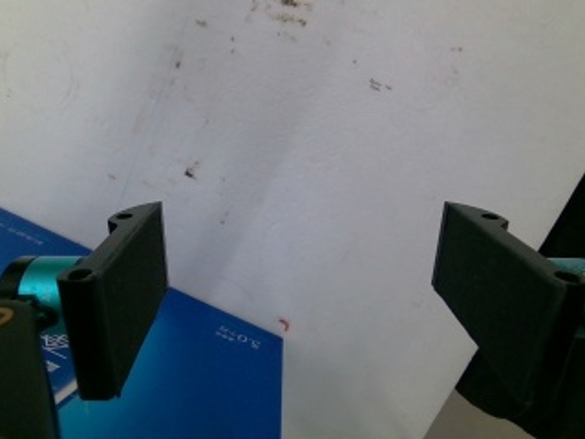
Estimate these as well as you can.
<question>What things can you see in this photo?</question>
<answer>Black gripper jaws, a blue printed item, a scuffed white surface</answer>
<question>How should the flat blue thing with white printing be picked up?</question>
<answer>Grip it gently by an edge, without creasing it</answer>
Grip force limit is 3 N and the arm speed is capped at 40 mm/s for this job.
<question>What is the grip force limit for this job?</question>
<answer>3 N</answer>
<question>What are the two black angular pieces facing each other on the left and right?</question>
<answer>The gripper's jaws</answer>
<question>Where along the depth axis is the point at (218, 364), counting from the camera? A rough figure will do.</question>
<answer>0.24 metres</answer>
